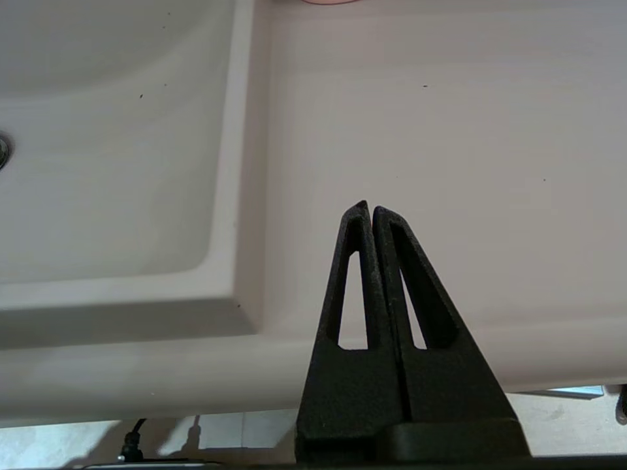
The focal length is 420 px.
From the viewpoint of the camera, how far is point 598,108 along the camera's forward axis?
1.029ft

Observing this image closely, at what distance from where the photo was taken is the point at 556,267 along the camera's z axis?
0.831ft

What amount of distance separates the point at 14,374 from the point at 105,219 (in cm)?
13.9

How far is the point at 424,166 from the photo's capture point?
30.1 centimetres

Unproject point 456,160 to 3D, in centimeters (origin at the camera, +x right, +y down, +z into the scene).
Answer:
(10.5, -5.5, 30.2)

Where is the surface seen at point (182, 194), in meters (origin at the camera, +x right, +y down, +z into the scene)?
(-0.102, -0.031, 0.337)

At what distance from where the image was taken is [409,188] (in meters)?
0.293

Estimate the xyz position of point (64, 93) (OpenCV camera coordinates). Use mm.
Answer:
(-251, -143, 442)

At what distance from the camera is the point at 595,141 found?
29.9 centimetres

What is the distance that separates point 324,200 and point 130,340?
0.149 m

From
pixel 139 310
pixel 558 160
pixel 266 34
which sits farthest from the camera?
pixel 266 34

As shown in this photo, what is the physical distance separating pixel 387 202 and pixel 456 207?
0.156ft

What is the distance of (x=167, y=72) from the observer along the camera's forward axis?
0.415 metres

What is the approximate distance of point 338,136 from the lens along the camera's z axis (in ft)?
1.062

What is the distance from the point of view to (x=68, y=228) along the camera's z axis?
0.353 metres

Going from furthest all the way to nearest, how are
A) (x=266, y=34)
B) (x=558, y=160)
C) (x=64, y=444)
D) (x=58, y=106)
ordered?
(x=64, y=444) → (x=58, y=106) → (x=266, y=34) → (x=558, y=160)

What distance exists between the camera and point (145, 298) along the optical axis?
21.1 centimetres

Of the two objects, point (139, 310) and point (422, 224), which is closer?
point (139, 310)

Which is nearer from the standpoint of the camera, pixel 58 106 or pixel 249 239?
pixel 249 239

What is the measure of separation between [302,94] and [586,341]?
0.271 meters

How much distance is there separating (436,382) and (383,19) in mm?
390

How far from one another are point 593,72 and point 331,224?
261mm

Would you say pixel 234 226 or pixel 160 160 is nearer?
pixel 234 226
